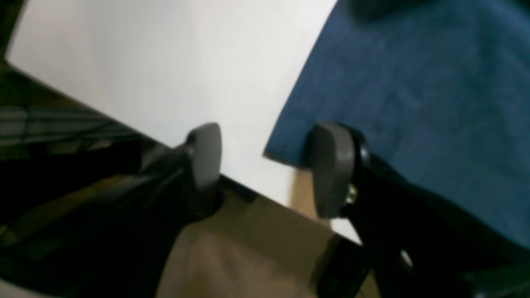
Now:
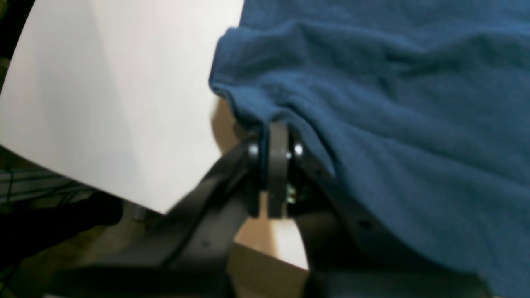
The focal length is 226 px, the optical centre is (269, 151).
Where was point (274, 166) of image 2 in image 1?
moved
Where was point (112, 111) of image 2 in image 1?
[177, 36]
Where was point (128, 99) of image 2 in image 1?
[202, 20]
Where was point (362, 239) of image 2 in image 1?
on the gripper
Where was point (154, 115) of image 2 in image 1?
[239, 48]
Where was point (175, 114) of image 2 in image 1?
[271, 50]
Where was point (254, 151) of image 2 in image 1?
moved
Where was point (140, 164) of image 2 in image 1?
[215, 117]
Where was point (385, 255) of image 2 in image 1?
on the gripper
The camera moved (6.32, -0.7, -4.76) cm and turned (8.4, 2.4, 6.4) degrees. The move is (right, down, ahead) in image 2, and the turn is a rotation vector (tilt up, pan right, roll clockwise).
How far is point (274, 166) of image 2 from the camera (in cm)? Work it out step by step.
Same point in image 1: it moved, so can't triangulate
Depth ≈ 9.5 cm
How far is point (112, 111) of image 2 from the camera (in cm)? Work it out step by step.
Same point in image 1: (177, 36)
Lens distortion: small
With the camera's turn undone = (177, 36) rotated by (-8.4, -2.4, -6.4) degrees = (161, 84)
Shift in x = 161 - 112 = 49 px
Pixels from centre = 161 - 269 = -108 px
Depth = (focal length × move right - pixels from centre × move ahead) / shift = (226 × 6.32 - (-108) × (-4.76)) / 49 = (1428.32 - 514.08) / 49 = 914.24 / 49 = 18.7 cm
